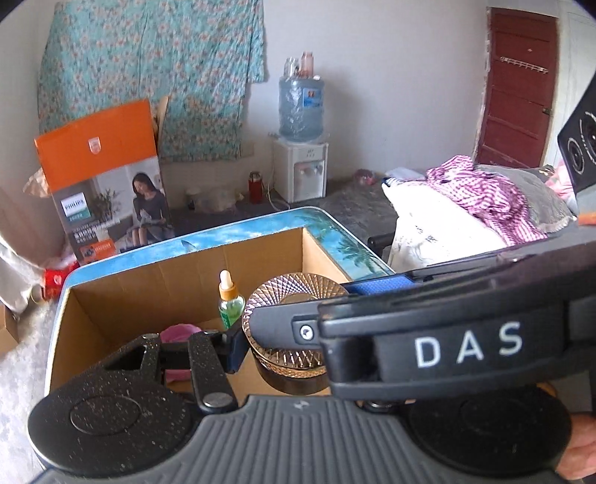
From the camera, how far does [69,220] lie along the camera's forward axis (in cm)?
75.9

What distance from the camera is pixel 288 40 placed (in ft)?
4.237

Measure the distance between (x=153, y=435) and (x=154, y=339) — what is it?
0.160ft

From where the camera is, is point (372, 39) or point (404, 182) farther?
point (372, 39)

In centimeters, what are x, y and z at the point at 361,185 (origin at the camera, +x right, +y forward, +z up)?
(44.5, 191.3, 48.8)

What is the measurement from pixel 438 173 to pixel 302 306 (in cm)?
64.4

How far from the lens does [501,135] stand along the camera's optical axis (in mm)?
2054

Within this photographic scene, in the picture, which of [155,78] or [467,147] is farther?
[467,147]

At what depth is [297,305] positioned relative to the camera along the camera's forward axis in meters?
0.100

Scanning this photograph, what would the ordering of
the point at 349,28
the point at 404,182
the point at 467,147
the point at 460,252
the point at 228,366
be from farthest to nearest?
the point at 467,147 > the point at 349,28 > the point at 404,182 > the point at 460,252 > the point at 228,366

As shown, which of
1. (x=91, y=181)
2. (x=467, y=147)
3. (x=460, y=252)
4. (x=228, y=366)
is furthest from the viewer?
(x=467, y=147)

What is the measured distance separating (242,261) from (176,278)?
0.085 meters

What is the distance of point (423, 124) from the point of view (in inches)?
77.67

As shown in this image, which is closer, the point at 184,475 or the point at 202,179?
the point at 184,475

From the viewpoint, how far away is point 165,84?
1186 millimetres

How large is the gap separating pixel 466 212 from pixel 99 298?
0.610m

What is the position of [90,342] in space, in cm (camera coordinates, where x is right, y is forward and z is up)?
(-25.6, 25.6, -10.9)

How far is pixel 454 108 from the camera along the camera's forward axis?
2008 mm

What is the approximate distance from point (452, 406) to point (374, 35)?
2116 mm

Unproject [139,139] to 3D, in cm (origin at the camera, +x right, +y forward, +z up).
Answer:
(-54.4, 77.4, 38.9)

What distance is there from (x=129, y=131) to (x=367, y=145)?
1.624 metres

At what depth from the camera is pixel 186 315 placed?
34.2 cm

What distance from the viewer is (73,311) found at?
23.8 cm
